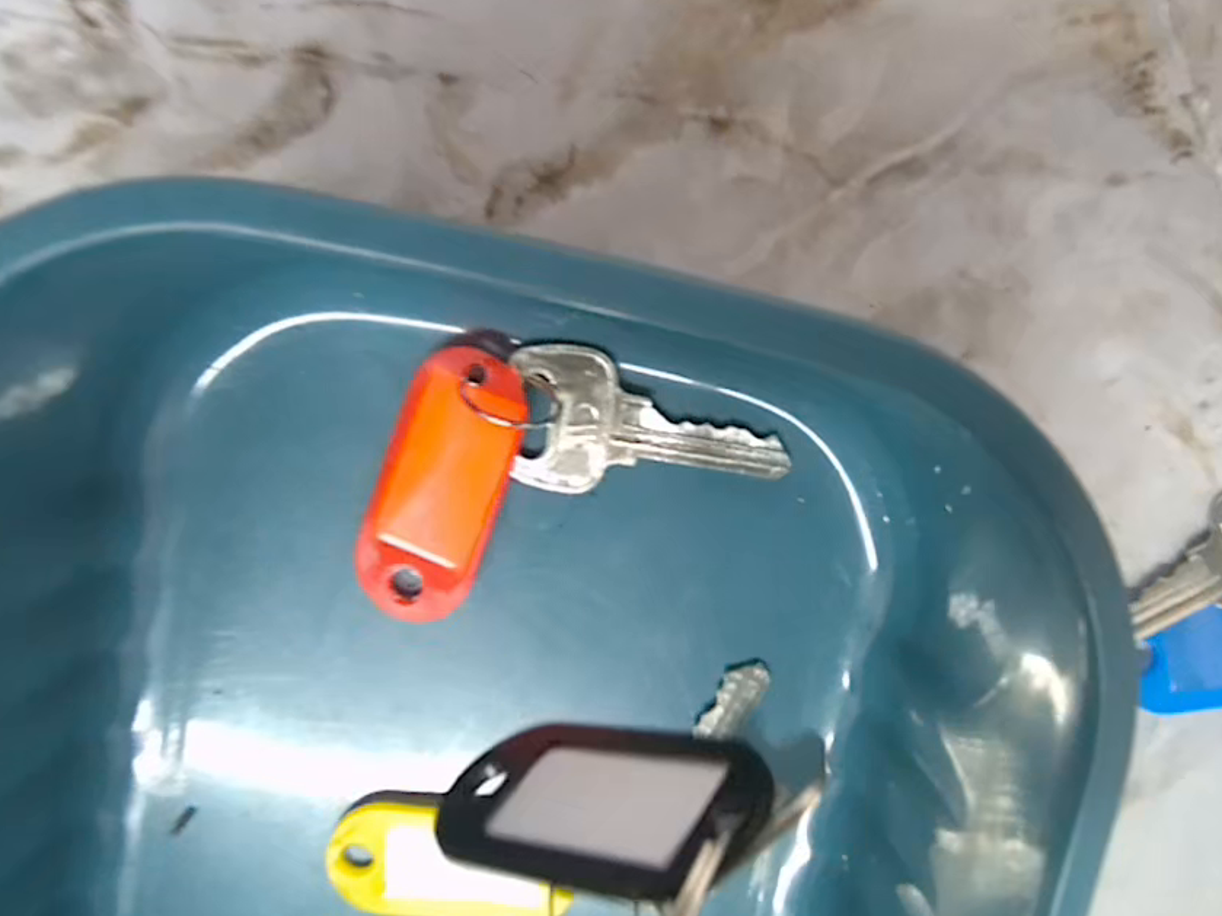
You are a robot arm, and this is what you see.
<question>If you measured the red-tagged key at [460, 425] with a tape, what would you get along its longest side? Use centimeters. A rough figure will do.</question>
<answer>around 5 cm</answer>
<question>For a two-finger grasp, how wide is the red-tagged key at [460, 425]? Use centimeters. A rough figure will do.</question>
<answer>around 2 cm</answer>
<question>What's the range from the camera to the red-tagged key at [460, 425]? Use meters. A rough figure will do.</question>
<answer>around 0.17 m</answer>
